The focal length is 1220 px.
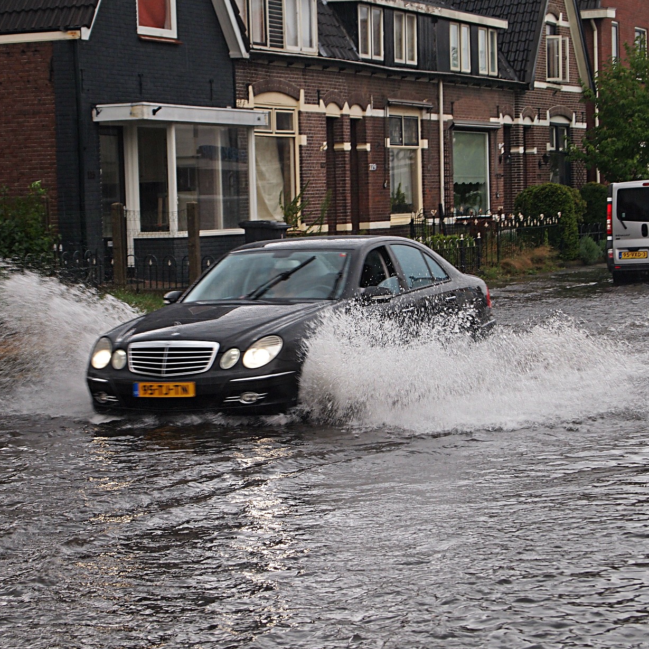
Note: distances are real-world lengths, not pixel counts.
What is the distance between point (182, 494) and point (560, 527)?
2.22 metres

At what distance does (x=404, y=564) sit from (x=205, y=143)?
19289mm

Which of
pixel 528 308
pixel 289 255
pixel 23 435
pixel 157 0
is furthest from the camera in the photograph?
pixel 157 0

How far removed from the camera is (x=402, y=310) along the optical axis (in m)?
10.9

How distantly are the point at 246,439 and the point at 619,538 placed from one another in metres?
3.47

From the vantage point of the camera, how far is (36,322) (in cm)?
1437

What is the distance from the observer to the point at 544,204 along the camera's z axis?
30957 mm

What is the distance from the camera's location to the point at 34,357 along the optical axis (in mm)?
13406

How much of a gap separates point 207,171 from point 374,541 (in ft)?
62.0

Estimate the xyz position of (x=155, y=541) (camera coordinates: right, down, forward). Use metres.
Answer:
(-0.85, 1.09, 6.13)

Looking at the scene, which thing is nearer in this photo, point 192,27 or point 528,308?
point 528,308

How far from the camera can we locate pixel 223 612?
5.02 meters

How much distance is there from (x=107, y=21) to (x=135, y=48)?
2.98 feet

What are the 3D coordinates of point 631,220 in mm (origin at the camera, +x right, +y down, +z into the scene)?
(5899, -1997, 23440)

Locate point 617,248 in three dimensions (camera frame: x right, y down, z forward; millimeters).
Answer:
(5675, -1465, 23688)

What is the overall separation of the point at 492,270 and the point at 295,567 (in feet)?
70.7

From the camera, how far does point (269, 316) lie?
9843 millimetres

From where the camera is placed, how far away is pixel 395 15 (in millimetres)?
31160

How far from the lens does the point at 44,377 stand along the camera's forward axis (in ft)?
39.7

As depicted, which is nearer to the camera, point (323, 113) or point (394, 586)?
point (394, 586)

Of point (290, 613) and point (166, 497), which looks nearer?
point (290, 613)

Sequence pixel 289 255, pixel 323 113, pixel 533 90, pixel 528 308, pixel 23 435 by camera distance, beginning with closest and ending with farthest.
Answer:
pixel 23 435
pixel 289 255
pixel 528 308
pixel 323 113
pixel 533 90

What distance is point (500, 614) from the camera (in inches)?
194
